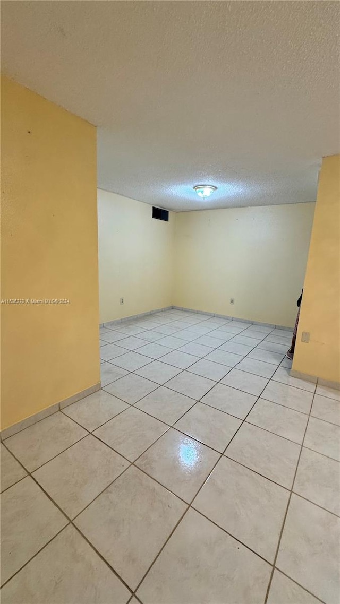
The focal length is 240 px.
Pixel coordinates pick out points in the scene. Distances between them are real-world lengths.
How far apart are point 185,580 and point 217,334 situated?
324 cm

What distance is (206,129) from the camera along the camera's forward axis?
6.15 ft

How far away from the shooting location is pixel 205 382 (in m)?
2.51

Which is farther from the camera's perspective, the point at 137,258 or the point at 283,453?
the point at 137,258

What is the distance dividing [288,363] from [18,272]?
3028 millimetres

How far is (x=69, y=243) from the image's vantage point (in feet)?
6.15

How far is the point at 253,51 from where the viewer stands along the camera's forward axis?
1.14 m

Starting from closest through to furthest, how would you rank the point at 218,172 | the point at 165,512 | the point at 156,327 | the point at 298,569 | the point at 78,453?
the point at 298,569, the point at 165,512, the point at 78,453, the point at 218,172, the point at 156,327

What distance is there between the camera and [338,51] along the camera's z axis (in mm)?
1120

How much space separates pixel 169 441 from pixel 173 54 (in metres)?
2.27

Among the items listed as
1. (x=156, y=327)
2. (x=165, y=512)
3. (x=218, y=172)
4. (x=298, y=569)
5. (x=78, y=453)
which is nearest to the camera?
(x=298, y=569)

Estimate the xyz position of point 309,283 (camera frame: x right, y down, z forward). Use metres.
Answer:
(1.43, -0.19, 2.47)

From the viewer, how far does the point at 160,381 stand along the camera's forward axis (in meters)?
2.49

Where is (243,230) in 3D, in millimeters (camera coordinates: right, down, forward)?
(1418, -1377, 4629)

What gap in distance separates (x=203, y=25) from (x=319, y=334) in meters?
2.53

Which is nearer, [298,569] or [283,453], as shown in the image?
[298,569]

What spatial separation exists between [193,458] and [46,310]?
4.82 ft

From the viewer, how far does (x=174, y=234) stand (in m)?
5.52

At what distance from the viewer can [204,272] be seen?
5.23 metres

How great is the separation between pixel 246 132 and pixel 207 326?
3199mm

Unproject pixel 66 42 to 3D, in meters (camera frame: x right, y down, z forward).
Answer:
(-0.50, -1.24, 1.15)

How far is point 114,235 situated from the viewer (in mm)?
4180
